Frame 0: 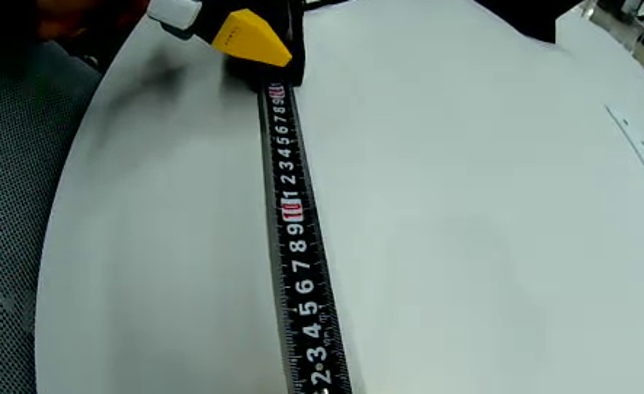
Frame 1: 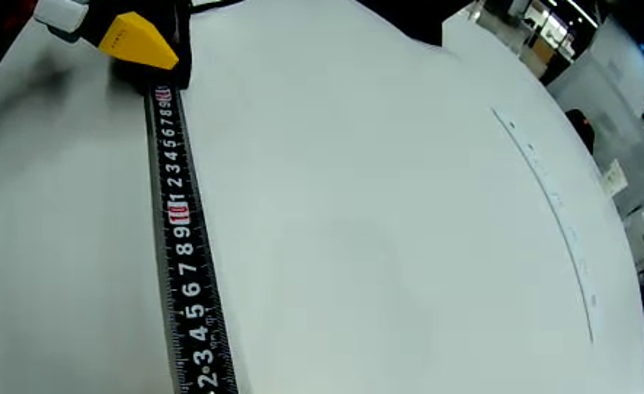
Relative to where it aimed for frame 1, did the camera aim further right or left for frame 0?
Left
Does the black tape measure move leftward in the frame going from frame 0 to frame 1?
Yes
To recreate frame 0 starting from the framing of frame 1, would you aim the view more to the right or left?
Left
